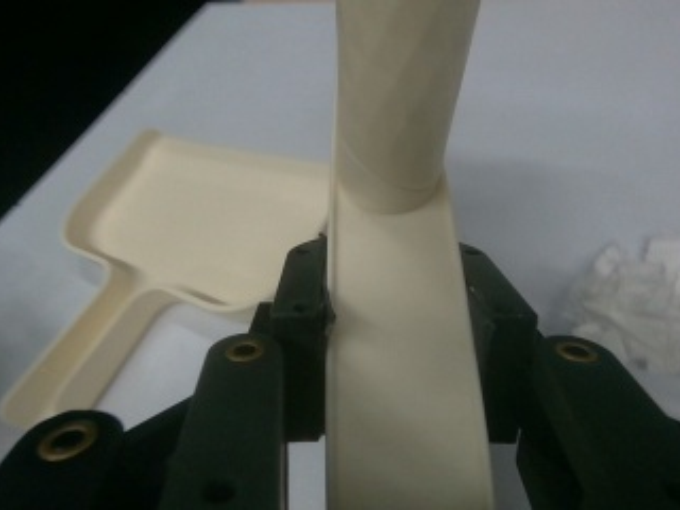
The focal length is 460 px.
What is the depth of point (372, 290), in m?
0.088
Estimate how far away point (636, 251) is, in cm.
17.7
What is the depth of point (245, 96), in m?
0.326
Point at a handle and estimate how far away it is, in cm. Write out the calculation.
Pixel: (66, 379)
Endpoints: (28, 425), (143, 289)
Size in pixels = sqrt((143 - 28)**2 + (425 - 289)**2) = 178 px
Actual size ~ 8.0 cm
Distance from the camera = focal length * actual size / size in pixels = 460 * 8.0 / 178 = 20.7 cm
